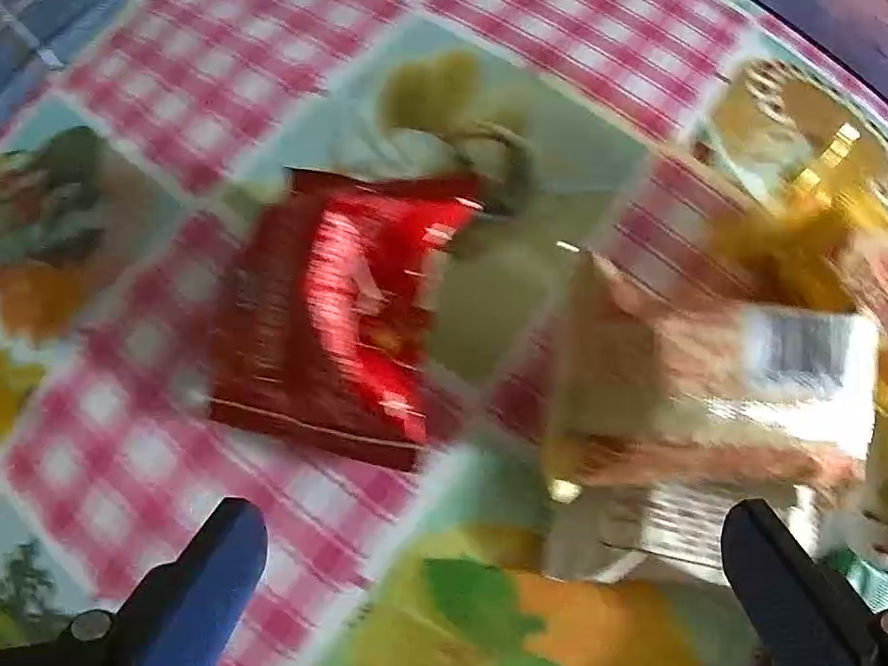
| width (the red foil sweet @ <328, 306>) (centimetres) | 5.9 |
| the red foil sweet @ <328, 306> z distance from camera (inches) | 5.4 |
